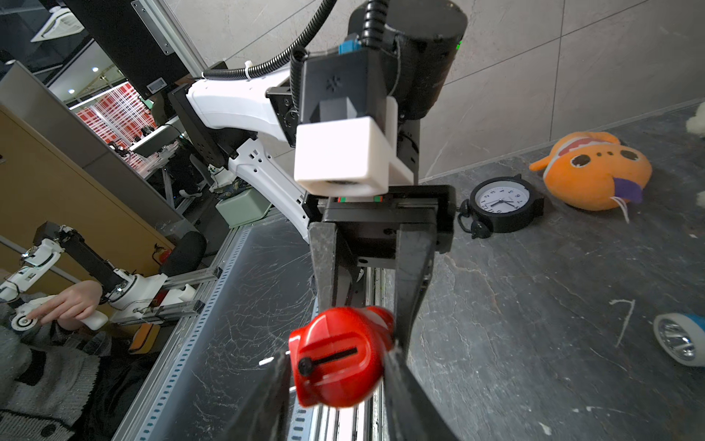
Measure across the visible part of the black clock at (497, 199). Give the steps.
Real size ≈ 10.9 cm
Edges: (493, 178), (505, 232)
Size in pixels = √((505 − 493)² + (232 − 178)²) = 55 px
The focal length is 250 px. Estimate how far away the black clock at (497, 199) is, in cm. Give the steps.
Distance = focal length × real size / size in pixels = 250 × 10.9 / 55 = 49.5 cm
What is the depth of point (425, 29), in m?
0.134
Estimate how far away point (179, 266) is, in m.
1.117
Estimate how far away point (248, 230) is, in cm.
88.4
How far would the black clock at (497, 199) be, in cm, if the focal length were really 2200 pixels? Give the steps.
Distance = focal length × real size / size in pixels = 2200 × 10.9 / 55 = 436.0 cm
